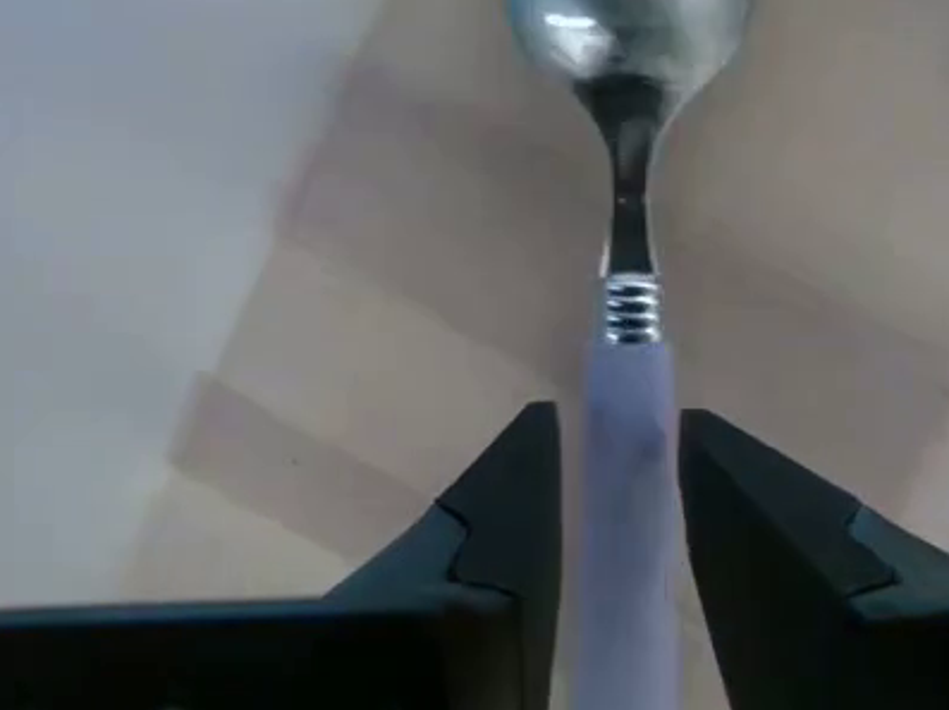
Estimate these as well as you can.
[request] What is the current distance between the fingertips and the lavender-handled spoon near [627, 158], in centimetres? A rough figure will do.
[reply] roughly 4 centimetres
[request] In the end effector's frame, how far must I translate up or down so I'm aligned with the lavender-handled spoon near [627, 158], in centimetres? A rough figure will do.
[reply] up by 4 centimetres
